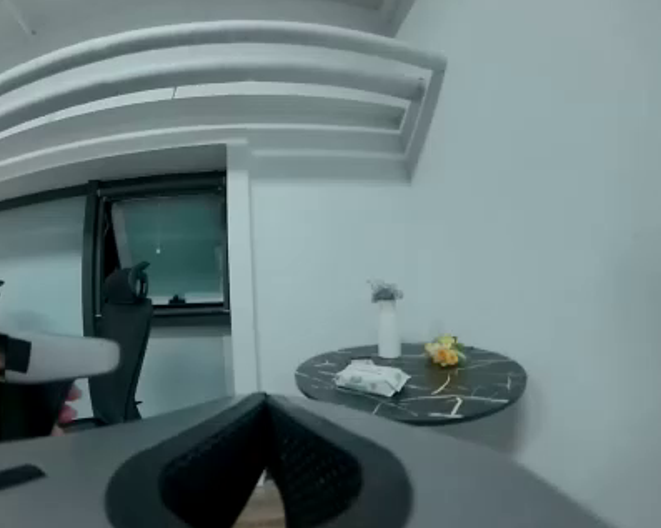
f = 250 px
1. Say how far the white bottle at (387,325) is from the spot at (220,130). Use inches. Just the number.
49.8
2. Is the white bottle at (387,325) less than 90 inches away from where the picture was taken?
Yes
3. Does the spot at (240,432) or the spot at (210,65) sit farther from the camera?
spot at (210,65)
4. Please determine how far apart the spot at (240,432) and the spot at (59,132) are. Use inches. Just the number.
73.0
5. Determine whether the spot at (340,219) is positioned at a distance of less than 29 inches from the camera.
No
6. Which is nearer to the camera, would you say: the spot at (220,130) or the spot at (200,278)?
spot at (220,130)
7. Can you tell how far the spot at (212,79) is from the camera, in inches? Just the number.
37.0
